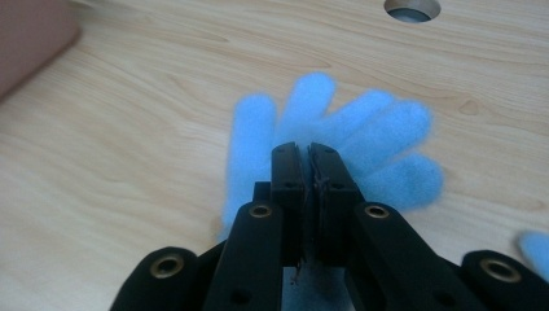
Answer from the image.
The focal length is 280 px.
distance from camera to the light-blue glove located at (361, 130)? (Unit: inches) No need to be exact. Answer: ~7 inches
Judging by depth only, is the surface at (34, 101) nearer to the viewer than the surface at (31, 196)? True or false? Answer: false
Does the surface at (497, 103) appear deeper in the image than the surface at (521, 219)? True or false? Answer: true
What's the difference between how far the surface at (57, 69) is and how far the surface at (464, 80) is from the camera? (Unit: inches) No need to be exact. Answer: ~2 inches
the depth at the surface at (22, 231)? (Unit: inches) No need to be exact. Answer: ~7 inches
